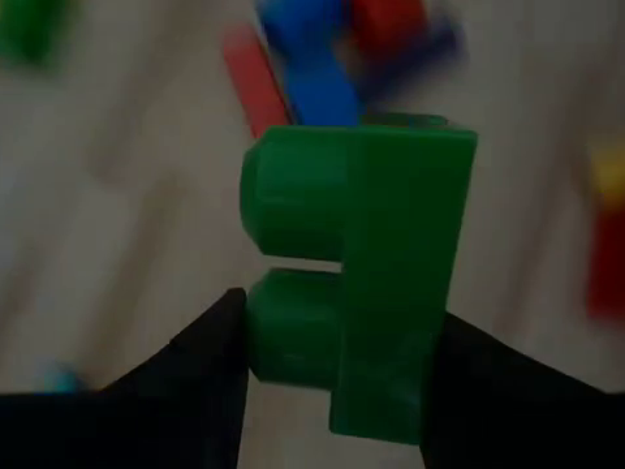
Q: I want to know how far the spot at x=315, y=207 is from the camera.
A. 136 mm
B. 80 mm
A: B
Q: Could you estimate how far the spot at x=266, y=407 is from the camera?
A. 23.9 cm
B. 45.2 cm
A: A
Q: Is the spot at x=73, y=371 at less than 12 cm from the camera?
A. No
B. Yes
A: A
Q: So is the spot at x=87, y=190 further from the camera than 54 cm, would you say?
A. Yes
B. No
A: B
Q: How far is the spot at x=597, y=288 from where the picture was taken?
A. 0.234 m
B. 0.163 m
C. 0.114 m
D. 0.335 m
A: A
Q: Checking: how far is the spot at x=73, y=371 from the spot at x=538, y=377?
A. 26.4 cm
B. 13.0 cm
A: A
